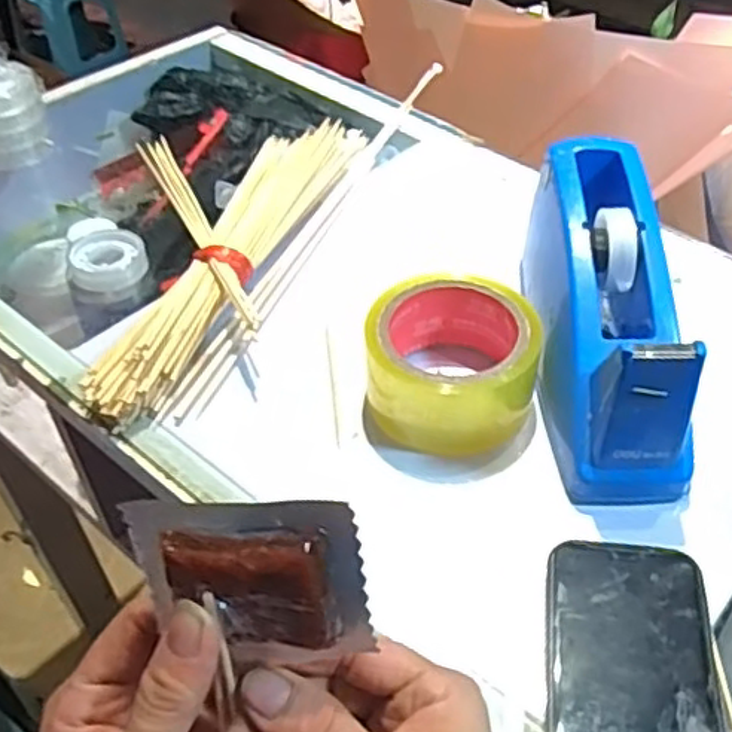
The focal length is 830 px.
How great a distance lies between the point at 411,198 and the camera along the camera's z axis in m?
0.658

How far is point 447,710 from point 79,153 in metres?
0.681

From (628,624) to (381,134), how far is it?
0.477m

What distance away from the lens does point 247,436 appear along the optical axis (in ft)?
1.671

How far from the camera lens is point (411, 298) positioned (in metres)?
0.497

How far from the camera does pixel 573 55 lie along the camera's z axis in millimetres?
840

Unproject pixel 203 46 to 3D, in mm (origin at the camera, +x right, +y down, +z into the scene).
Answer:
(-162, -321, 853)

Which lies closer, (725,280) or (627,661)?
(627,661)

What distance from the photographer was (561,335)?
18.42 inches

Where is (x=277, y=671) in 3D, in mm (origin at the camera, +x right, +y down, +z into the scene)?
(-28, 98, 270)

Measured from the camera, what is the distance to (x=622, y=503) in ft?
1.464

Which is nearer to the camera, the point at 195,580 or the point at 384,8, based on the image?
the point at 195,580

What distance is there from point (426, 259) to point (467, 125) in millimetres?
386

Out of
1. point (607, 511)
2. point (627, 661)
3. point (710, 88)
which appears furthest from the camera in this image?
point (710, 88)

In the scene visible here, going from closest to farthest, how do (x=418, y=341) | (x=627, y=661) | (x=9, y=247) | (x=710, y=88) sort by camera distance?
(x=627, y=661) < (x=418, y=341) < (x=9, y=247) < (x=710, y=88)

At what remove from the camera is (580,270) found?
46.3cm

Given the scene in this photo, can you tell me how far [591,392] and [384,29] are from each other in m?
0.671

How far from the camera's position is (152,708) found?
0.820 feet

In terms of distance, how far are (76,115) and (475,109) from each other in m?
0.415

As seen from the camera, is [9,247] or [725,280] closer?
[725,280]

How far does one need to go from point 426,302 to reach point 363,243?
0.428 feet

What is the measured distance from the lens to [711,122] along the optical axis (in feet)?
3.178

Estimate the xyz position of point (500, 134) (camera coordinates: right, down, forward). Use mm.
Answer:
(155, -266, 941)
